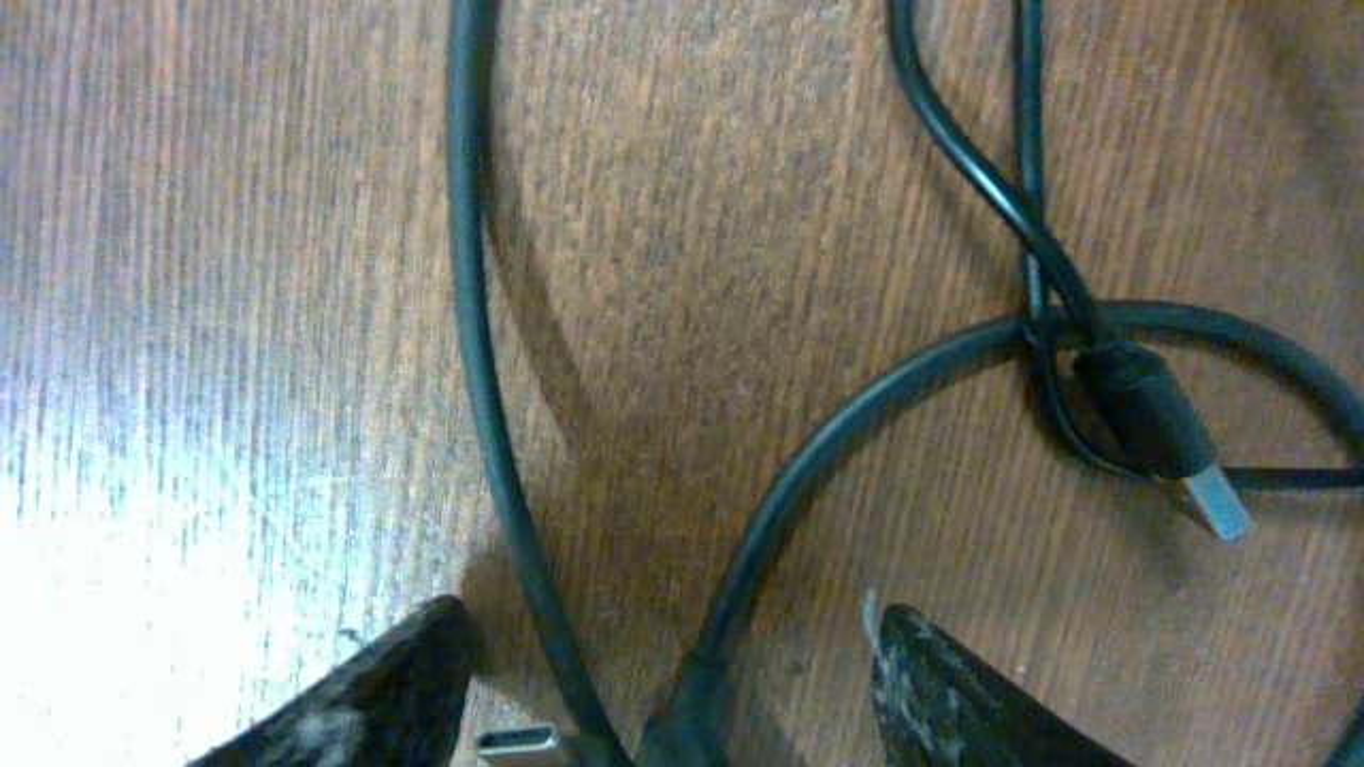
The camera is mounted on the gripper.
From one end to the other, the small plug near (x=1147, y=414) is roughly 31 mm.
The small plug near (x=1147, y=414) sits 88 mm from the camera.
